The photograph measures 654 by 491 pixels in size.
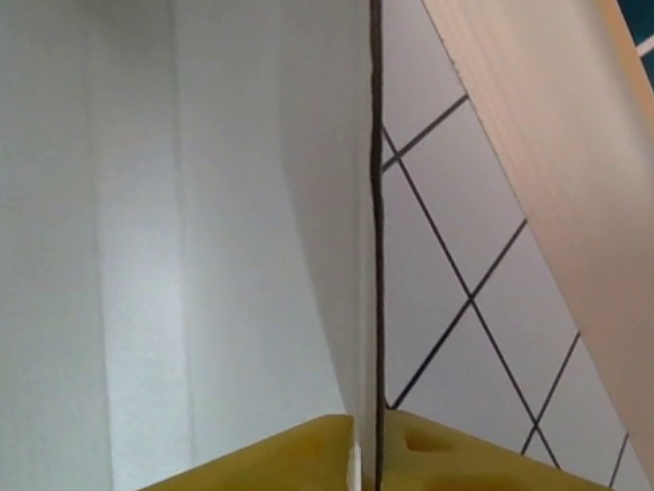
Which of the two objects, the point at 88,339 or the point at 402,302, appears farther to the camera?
the point at 402,302

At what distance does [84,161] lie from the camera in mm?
238

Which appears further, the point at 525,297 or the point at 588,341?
the point at 588,341

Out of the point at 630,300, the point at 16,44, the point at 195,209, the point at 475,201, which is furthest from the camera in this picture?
the point at 630,300

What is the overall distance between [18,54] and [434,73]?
258 mm

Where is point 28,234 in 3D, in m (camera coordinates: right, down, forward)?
(-0.102, -0.004, 0.221)

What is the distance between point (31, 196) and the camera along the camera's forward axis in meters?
0.22

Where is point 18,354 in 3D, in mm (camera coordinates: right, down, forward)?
(-101, 35, 213)

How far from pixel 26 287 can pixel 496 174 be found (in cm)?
31.5

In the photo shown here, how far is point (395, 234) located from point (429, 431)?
274 mm

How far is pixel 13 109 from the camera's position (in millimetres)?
223

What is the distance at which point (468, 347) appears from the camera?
15.02 inches

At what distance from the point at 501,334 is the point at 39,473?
283 millimetres

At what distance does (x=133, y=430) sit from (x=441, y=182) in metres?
0.23

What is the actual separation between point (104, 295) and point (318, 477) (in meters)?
0.18

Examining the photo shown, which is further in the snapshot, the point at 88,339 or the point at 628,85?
the point at 628,85

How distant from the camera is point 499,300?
41.3 cm

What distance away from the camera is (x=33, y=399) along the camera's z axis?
0.21 metres

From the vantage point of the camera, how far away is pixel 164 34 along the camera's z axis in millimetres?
172

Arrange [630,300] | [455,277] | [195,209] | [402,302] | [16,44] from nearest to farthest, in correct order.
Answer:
[195,209] < [16,44] < [402,302] < [455,277] < [630,300]

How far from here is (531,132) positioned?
1.368 feet

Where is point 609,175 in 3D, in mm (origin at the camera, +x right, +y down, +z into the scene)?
(182, -45, 403)

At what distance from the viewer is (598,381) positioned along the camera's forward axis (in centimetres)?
48.7
